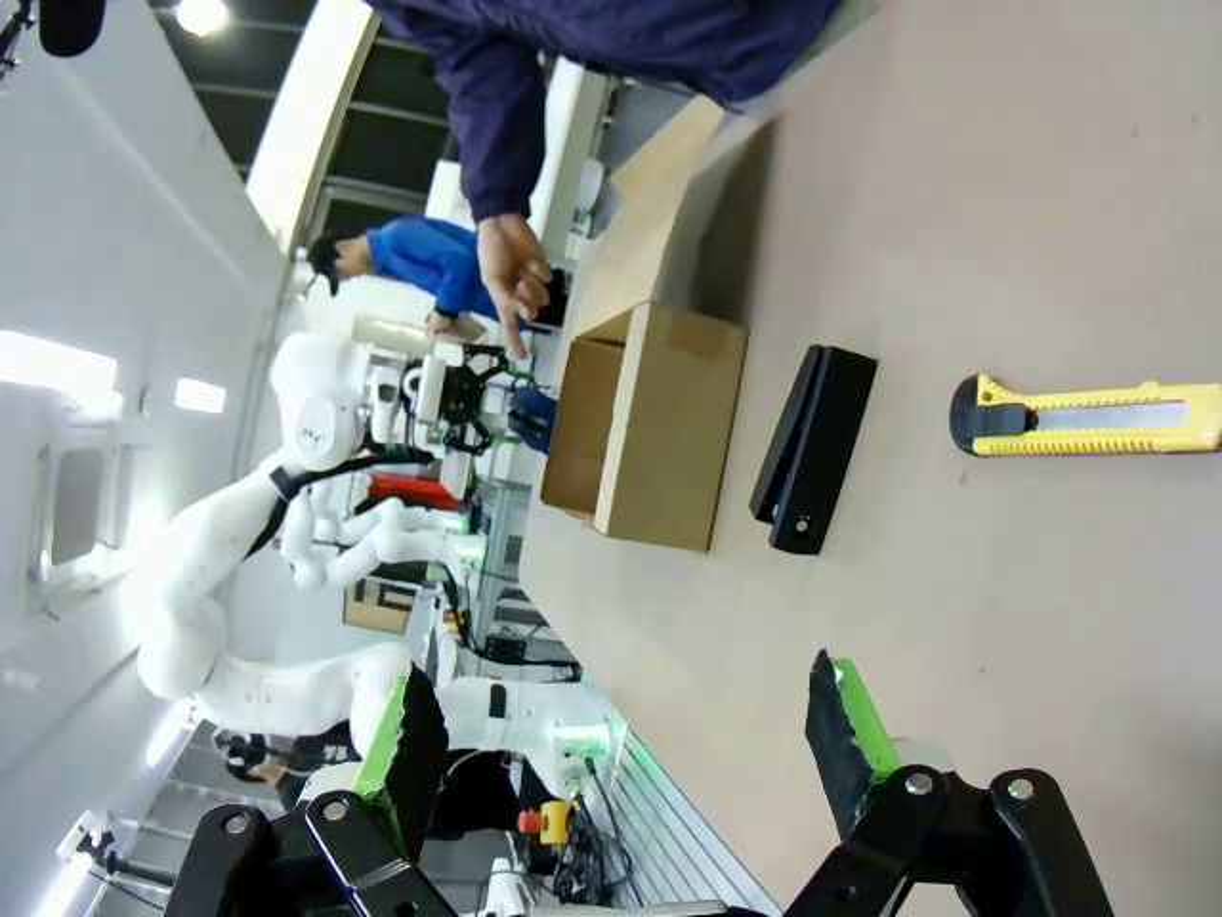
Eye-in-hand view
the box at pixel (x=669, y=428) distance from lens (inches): 20.6
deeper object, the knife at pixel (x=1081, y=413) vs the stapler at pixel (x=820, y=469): stapler
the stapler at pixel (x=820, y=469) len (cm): 12.2
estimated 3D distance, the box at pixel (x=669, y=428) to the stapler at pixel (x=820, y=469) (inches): 6.2
